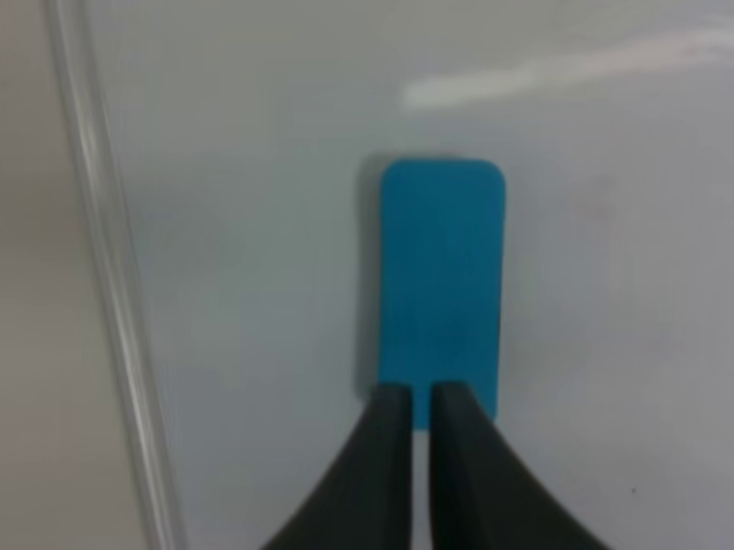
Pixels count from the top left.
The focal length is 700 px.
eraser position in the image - x=442, y=276
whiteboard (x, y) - x=254, y=229
